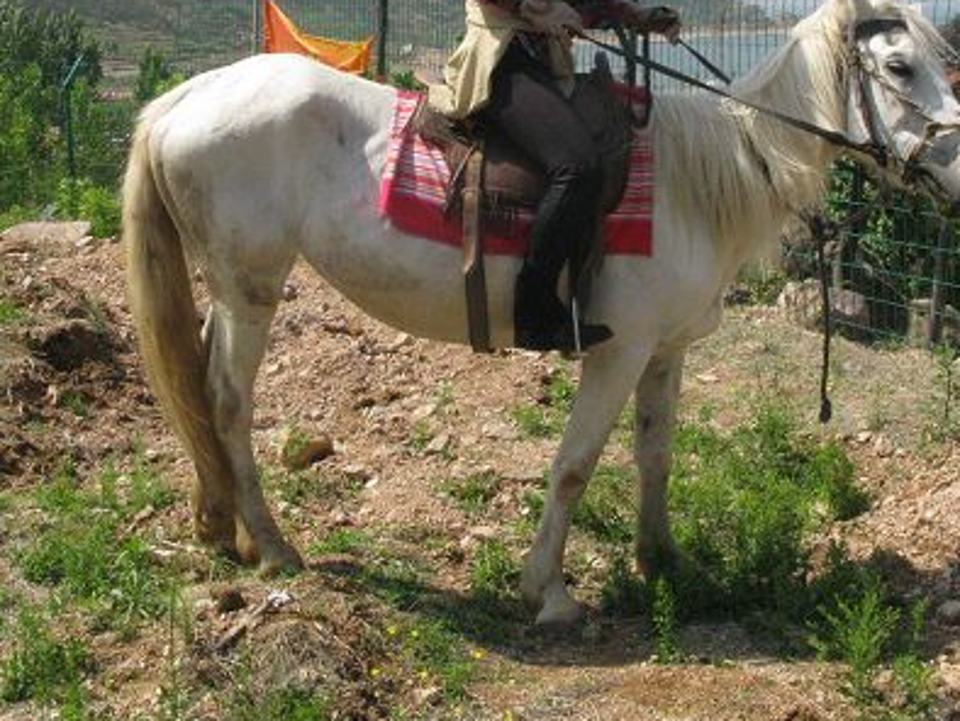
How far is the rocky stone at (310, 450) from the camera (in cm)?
679.3
